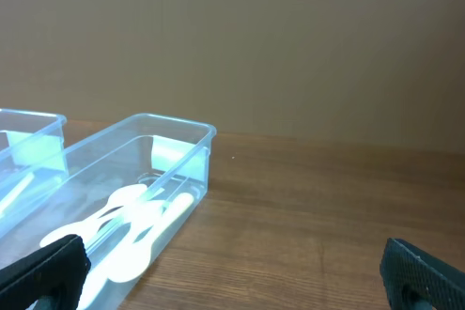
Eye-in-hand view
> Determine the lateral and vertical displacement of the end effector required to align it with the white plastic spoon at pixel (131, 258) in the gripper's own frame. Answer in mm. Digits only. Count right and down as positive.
[-99, 152]
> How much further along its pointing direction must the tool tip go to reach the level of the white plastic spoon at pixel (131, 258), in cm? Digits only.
14.3
